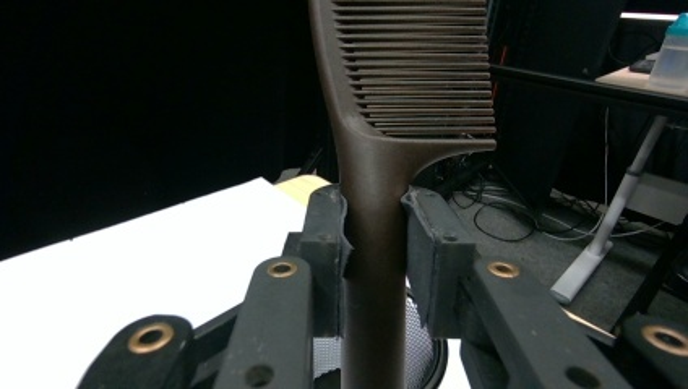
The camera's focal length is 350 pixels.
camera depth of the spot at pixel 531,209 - 1.54 metres.
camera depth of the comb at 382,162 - 0.09 metres.
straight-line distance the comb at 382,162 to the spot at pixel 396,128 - 0.01 metres.
